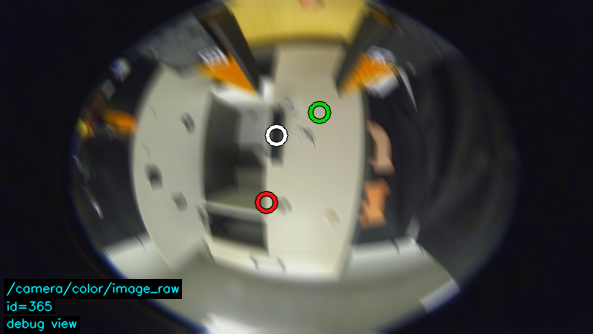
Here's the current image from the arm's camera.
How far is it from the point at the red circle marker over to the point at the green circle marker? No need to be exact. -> 304 millimeters or so.
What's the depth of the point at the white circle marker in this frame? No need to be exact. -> It's roughly 334 millimeters from the lens.
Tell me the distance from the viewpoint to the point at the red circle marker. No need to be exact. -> About 381 millimeters.
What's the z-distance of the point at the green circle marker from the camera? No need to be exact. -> Around 353 millimeters.
